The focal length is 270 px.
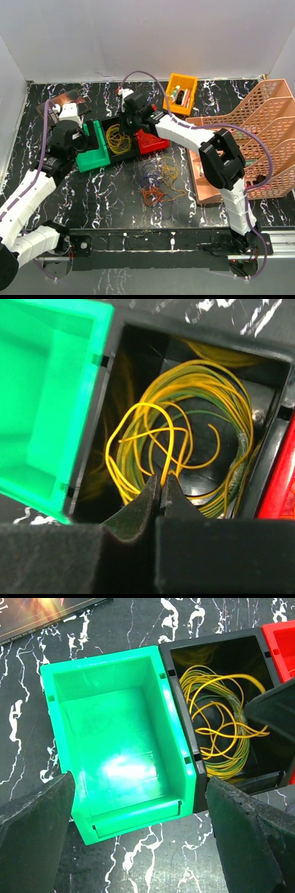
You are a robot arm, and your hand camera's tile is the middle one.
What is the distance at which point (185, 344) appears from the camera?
6.58 inches

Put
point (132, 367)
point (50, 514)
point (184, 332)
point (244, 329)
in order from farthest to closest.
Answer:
point (50, 514)
point (244, 329)
point (132, 367)
point (184, 332)

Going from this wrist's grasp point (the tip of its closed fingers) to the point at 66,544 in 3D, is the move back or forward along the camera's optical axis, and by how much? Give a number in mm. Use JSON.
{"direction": "back", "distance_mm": 116}

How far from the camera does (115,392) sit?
18.4 cm

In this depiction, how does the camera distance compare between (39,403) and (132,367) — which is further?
(39,403)

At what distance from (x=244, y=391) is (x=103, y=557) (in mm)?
188

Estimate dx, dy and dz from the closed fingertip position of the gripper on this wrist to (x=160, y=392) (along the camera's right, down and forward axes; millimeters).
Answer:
(2, -61, 57)

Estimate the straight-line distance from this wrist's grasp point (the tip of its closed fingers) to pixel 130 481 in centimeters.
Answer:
7.0

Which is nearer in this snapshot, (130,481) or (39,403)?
(130,481)

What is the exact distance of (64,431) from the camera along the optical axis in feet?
0.93

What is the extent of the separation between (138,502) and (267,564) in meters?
0.07

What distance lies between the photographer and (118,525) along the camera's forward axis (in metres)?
0.08

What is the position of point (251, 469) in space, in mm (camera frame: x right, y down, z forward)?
(64, 14, 159)

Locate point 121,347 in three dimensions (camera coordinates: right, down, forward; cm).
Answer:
(-1.6, -6.3, 17.1)

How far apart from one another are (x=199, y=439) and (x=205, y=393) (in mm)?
40

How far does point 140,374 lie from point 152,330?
0.05 metres

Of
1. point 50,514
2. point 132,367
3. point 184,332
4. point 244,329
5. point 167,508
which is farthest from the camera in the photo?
point 50,514

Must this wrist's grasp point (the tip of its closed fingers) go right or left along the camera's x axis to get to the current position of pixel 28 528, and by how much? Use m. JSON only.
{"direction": "left", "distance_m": 0.024}

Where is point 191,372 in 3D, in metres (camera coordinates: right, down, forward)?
(0.034, -0.056, 0.200)

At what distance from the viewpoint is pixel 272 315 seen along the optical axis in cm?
20.2

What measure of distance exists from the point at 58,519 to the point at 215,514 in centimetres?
12.0

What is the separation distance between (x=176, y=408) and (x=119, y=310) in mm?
89

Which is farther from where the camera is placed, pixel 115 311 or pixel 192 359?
pixel 192 359

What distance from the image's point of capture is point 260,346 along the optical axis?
136mm

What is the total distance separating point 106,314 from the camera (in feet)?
0.56

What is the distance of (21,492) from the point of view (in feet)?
0.82

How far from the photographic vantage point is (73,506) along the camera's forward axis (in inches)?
7.32
